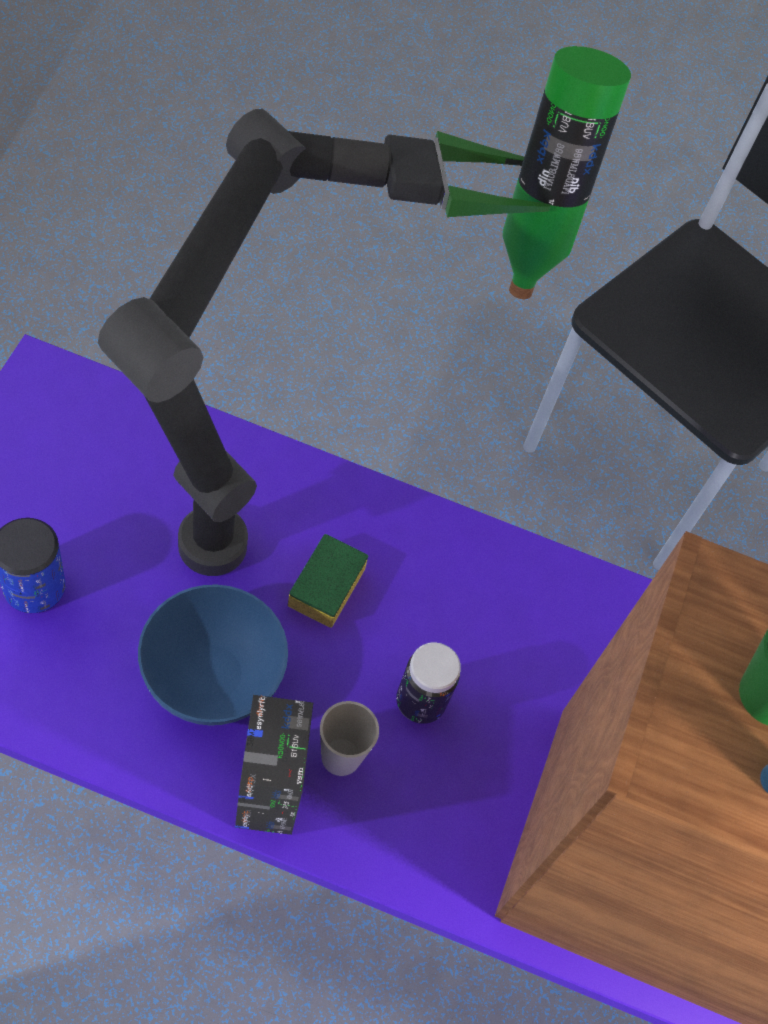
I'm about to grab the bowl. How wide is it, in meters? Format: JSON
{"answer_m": 0.17}
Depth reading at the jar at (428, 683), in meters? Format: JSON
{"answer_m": 1.49}
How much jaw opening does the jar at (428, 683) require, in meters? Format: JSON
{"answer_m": 0.06}
